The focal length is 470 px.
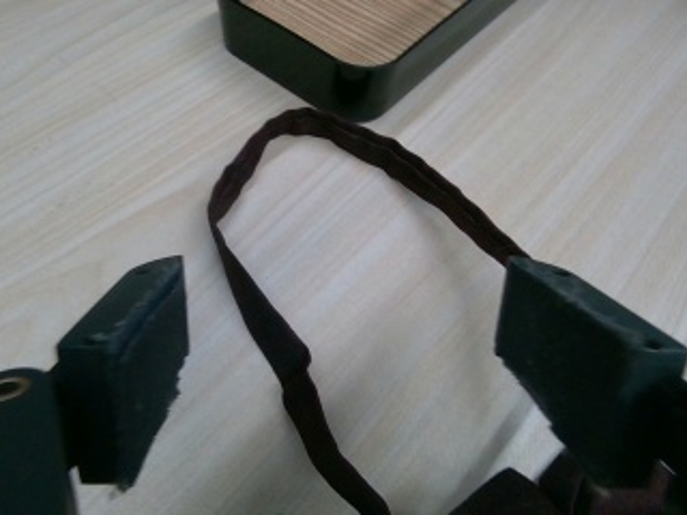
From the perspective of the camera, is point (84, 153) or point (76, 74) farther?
point (76, 74)

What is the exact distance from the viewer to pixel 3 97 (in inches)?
7.68

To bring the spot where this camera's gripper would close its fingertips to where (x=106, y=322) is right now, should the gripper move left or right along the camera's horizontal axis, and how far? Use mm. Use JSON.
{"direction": "left", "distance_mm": 37}

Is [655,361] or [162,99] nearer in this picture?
[655,361]

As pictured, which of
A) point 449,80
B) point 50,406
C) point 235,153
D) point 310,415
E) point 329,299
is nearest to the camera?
point 50,406

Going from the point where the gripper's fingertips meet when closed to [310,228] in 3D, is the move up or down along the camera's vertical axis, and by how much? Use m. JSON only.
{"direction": "up", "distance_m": 0.019}

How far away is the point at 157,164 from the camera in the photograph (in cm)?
18.6

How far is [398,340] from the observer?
0.529 ft

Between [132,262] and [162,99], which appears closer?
[132,262]

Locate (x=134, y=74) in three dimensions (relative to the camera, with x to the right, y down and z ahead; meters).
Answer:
(-0.099, -0.087, 0.211)

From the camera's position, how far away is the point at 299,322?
0.524 feet

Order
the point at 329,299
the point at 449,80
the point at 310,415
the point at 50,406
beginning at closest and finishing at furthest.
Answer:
the point at 50,406 → the point at 310,415 → the point at 329,299 → the point at 449,80

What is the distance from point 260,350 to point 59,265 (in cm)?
8.0

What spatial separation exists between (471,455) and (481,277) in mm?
63

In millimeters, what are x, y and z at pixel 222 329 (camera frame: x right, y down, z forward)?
(-41, 24, 155)

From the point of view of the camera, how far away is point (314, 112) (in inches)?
7.90

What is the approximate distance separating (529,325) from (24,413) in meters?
0.084

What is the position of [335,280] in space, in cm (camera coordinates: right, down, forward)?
(-0.3, 0.8, 17.0)

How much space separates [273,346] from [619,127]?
7.55 inches

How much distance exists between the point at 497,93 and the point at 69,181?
0.197m

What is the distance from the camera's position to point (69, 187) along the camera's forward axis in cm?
17.6

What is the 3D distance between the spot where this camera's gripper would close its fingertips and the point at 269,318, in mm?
52

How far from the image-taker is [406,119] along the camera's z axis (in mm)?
216

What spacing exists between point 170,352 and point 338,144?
0.454 feet

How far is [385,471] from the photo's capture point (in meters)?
0.140

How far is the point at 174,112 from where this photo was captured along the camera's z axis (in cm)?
20.2

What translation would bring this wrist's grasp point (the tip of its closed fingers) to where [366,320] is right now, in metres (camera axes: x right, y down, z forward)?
(0.008, 0.014, 0.049)
